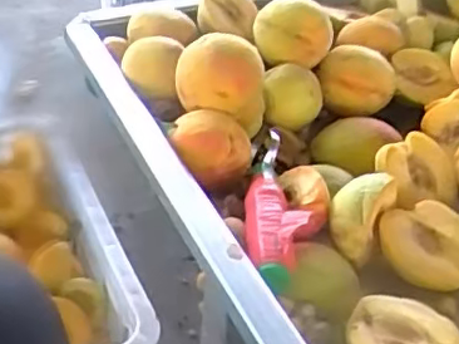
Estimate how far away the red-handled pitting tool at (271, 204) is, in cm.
45.5
